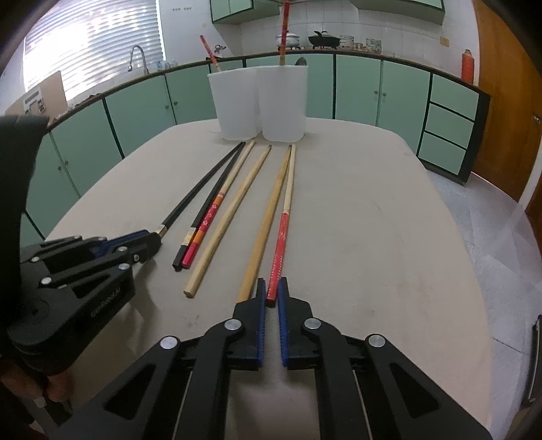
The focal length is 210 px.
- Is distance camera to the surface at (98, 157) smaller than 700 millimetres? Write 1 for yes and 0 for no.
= 0
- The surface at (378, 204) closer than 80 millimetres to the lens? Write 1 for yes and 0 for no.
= 0
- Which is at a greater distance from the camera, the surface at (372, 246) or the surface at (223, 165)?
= surface at (223, 165)
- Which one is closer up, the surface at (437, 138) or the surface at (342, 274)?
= surface at (342, 274)
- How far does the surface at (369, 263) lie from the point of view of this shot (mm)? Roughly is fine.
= 133
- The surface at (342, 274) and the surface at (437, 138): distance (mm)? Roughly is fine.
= 1568
